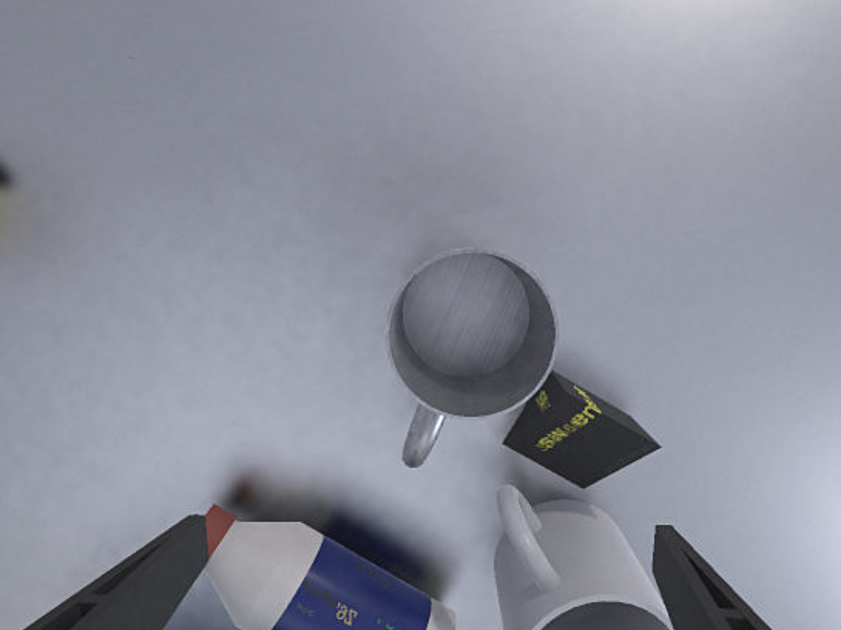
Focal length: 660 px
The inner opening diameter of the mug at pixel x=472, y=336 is 6.7 centimeters.
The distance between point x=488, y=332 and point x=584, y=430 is 6.7 centimeters.
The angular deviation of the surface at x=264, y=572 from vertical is 50 deg.
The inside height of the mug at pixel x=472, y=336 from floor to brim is 6.2 centimeters.
